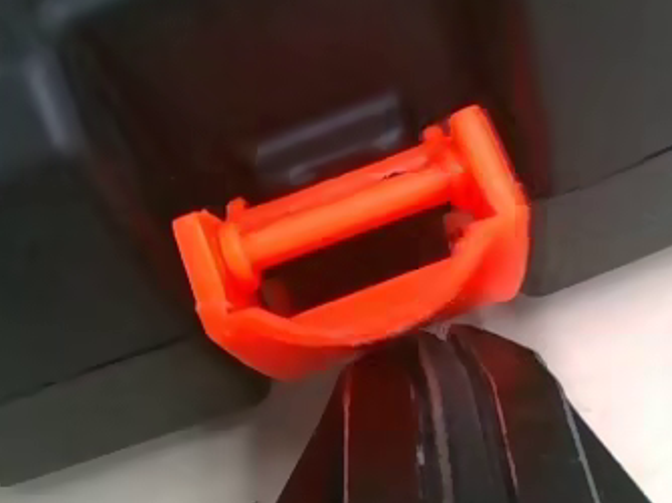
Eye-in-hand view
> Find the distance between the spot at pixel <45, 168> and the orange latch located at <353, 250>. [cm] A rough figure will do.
3 centimetres
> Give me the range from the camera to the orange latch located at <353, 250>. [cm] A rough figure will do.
8 centimetres
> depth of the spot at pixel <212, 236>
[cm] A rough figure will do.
7 centimetres
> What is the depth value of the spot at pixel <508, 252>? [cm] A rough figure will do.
7 centimetres
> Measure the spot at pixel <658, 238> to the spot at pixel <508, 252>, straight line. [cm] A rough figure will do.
3 centimetres
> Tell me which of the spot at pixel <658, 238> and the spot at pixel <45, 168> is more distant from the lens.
the spot at pixel <658, 238>
